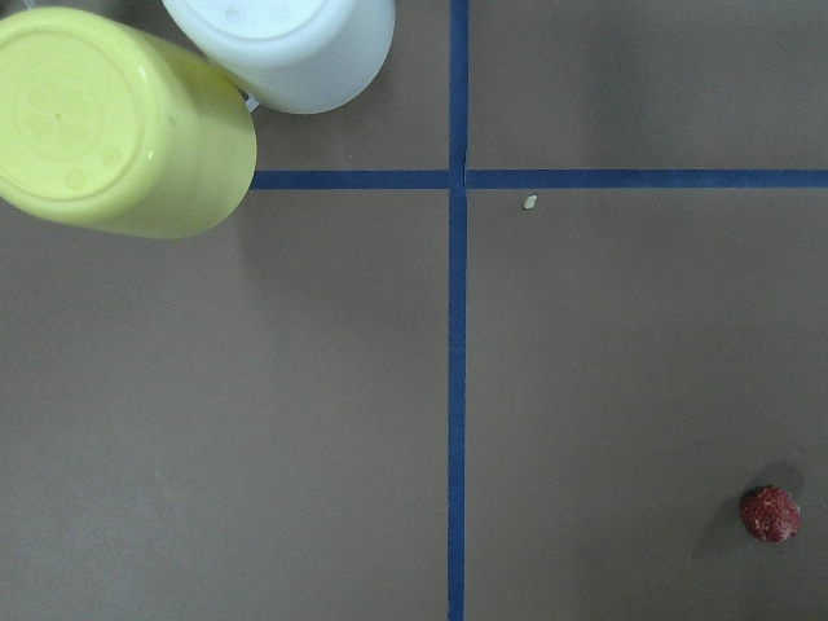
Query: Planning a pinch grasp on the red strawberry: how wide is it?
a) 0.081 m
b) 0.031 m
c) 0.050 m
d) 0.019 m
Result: b) 0.031 m
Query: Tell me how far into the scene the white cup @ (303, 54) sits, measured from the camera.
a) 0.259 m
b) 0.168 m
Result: b) 0.168 m
